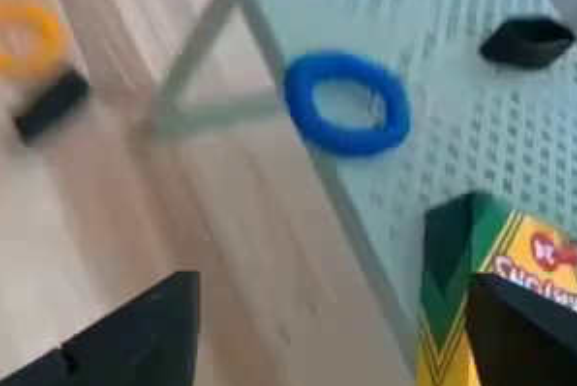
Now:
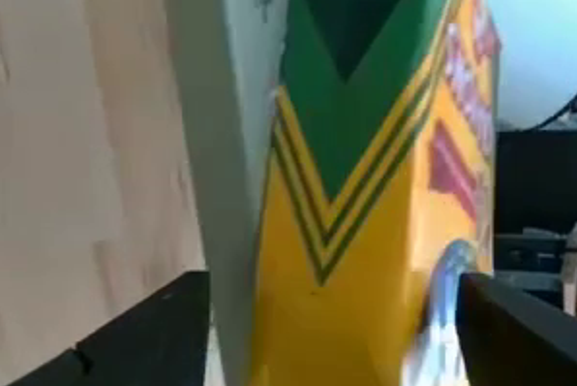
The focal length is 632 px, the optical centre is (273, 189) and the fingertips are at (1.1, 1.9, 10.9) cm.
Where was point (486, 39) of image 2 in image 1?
[563, 253]
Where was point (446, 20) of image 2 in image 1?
[493, 256]
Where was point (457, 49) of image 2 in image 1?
[511, 269]
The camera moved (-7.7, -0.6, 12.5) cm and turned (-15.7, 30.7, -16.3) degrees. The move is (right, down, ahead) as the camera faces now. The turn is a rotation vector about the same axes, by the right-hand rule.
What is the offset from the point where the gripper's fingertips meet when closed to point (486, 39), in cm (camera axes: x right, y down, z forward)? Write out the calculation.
Same point in image 1: (563, 253)
Lens distortion: small
Corrected for the turn = (563, 253) rotated by (15.7, -30.7, 16.3) degrees = (206, 105)
Disparity in x = 206 − 486 = -280 px
Pixels from centre = 206 − 273 = -67 px
Depth = (focal length × move right − pixels from centre × move ahead) / disparity = (632 × (-7.7) − (-67) × 12.5) / (-280) = (-4866.4 − (-837.5)) / (-280) = -4028.9 / (-280) = 14.4 cm
Right of the camera = (x − centre x) × depth / focal length = (486 − 273) × 14.4 / 632 = 4.9 cm
Down from the camera = (y − centre y) × depth / focal length = (39 − 189) × 14.4 / 632 = -3.4 cm
From the fingertips = (right, down, depth) − fingertips = (4.9, -3.4, 14.4) − (1.1, 1.9, 10.9) = (3.8, -5.3, 3.5) cm
Between the fingers? no
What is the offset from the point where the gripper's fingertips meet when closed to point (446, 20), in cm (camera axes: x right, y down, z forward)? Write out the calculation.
Same point in image 1: (493, 256)
Lens distortion: small
Corrected for the turn = (493, 256) rotated by (15.7, -30.7, 16.3) degrees = (145, 89)
Disparity in x = 145 − 446 = -301 px
Pixels from centre = 145 − 273 = -128 px
Depth = (focal length × move right − pixels from centre × move ahead) / disparity = (632 × (-7.7) − (-128) × 12.5) / (-301) = (-4866.4 − (-1600)) / (-301) = -3266.4 / (-301) = 10.9 cm
Right of the camera = (x − centre x) × depth / focal length = (446 − 273) × 10.9 / 632 = 3.0 cm
Down from the camera = (y − centre y) × depth / focal length = (20 − 189) × 10.9 / 632 = -2.9 cm
From the fingertips = (right, down, depth) − fingertips = (3.0, -2.9, 10.9) − (1.1, 1.9, 10.9) = (1.9, -4.8, 0.0) cm
Between the fingers? no
